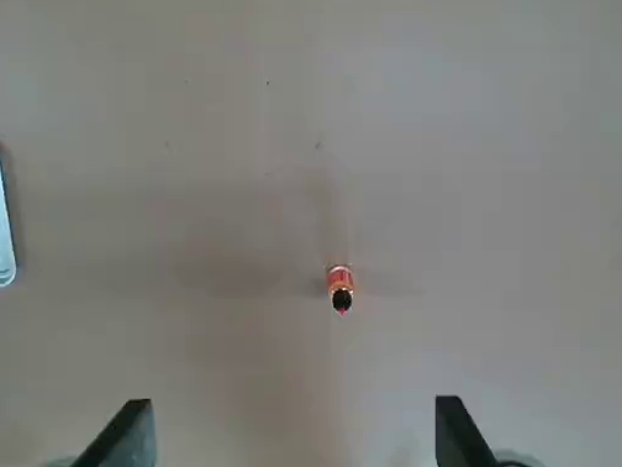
(1) Estimate depth: pixel 112,22.
Solution: approx. 589 millimetres
(2) Tell me how far into the scene pixel 585,378 sits, measured from the camera.
Solution: approx. 659 millimetres
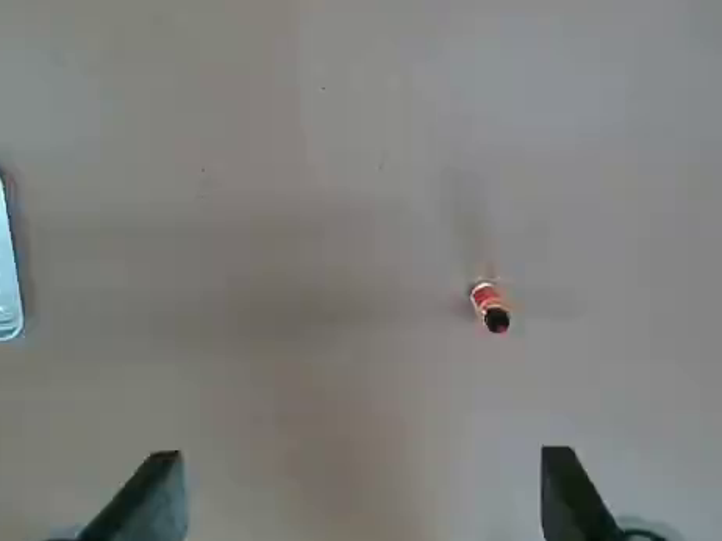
(3) Estimate depth: pixel 21,157.
Solution: approx. 671 millimetres
(4) Tell me how far into the scene pixel 243,69 sits, measured from the camera.
Solution: approx. 634 millimetres
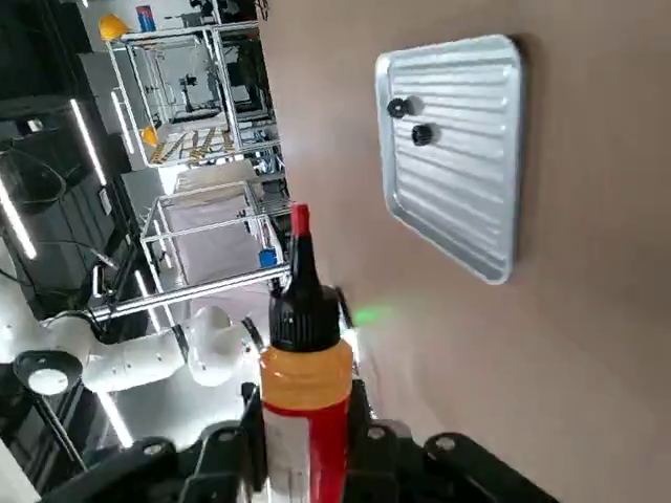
(5) Estimate depth: pixel 592,88.
Solution: approx. 235 millimetres
(6) Tell me how far into the scene pixel 608,179 sits, measured from the camera.
Solution: approx. 239 millimetres
